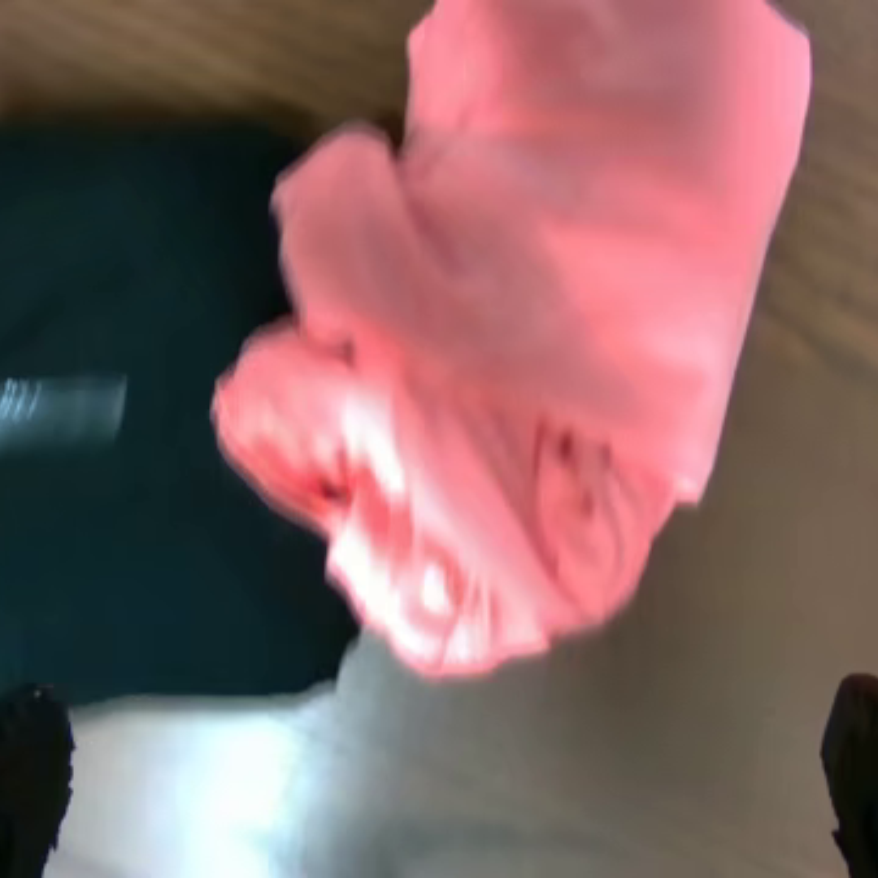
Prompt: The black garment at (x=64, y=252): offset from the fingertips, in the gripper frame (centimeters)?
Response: It's 9.8cm to the left, 2.4cm up and 14.2cm forward.

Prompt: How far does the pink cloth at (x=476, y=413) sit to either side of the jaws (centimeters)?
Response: About 1.3cm to the right, I think.

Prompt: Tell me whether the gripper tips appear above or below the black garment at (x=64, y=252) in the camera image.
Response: In the camera image, the gripper tips are below the black garment at (x=64, y=252).

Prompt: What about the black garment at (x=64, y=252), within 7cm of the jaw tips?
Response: no

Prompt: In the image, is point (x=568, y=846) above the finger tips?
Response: No.

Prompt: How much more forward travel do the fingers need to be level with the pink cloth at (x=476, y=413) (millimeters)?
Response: That'd be 127mm.

